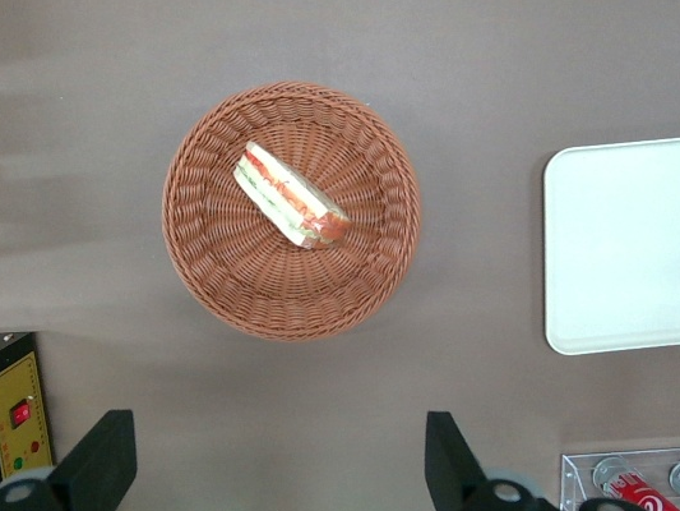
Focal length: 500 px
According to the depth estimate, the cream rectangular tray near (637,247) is sixty-four centimetres from the camera.
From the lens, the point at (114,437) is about thirteen centimetres away.
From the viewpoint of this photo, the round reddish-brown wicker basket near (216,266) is sixty centimetres away.
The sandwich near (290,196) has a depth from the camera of fifty-one centimetres.
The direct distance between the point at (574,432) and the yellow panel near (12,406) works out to seventy-two centimetres.
